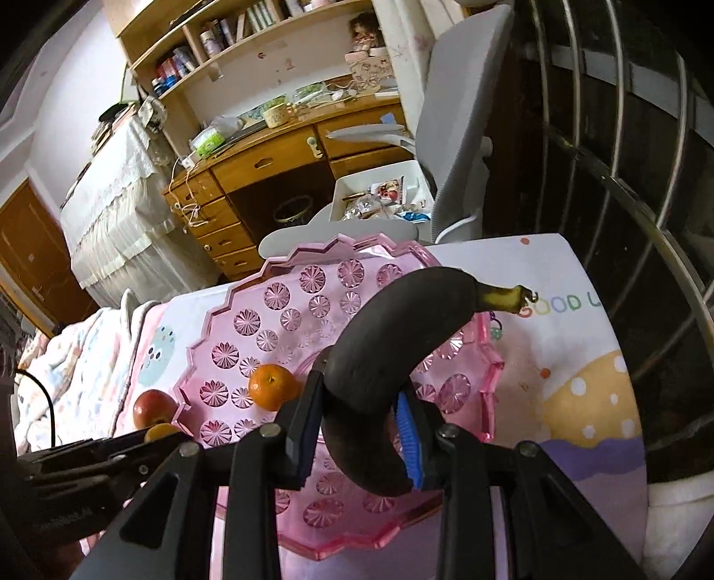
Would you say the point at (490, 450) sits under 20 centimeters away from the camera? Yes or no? yes
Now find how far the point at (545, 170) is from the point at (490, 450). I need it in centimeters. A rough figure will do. 65 centimeters
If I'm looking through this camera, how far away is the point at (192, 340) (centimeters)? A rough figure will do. 36 centimeters
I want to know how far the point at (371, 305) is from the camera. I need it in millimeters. 107 millimeters
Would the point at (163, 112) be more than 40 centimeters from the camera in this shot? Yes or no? yes
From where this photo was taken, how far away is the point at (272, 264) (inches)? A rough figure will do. 11 inches
